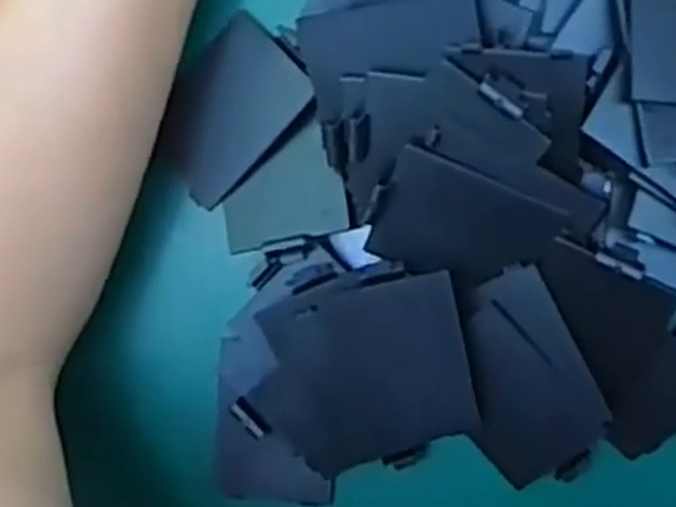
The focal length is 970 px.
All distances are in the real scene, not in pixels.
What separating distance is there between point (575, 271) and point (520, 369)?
0.040 metres

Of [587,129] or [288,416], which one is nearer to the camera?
[587,129]

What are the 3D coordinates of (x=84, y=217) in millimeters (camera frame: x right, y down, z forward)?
(-86, -12, 333)

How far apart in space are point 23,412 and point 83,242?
6.0 centimetres

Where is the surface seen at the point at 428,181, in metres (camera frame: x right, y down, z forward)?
(0.031, -0.024, 0.325)

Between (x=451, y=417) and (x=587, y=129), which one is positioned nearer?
(x=587, y=129)

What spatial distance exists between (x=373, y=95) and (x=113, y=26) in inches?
3.44

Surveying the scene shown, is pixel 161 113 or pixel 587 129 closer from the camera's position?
pixel 587 129

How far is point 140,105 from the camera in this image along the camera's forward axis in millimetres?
336

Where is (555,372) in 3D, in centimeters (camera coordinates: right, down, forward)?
(7.5, 4.1, 33.2)

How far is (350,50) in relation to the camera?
0.326 metres

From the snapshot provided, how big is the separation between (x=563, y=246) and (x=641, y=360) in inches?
2.18

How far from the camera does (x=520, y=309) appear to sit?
0.329 meters

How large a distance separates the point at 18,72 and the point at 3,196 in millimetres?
39

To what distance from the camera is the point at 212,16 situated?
35.7 cm

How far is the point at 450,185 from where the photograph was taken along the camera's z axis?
0.323 m

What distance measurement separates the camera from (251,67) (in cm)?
37.0

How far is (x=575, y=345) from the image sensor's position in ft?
1.067

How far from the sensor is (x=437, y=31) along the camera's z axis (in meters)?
0.315

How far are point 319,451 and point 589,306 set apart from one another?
111mm

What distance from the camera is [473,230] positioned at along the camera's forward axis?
0.327 metres
